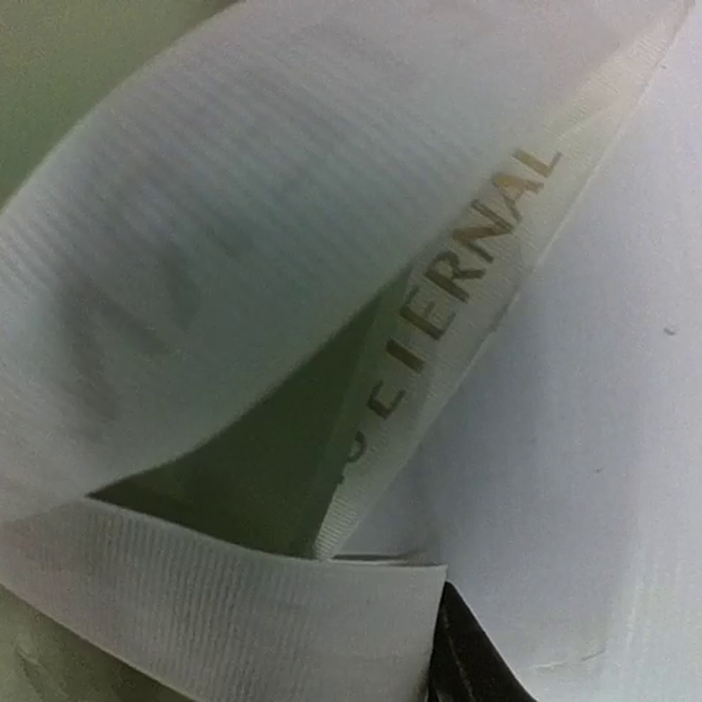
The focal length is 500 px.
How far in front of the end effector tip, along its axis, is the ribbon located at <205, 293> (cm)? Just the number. 2.4
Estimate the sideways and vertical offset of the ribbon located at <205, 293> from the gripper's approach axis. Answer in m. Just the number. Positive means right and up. (-0.033, 0.057)
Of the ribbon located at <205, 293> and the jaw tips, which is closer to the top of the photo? the ribbon located at <205, 293>
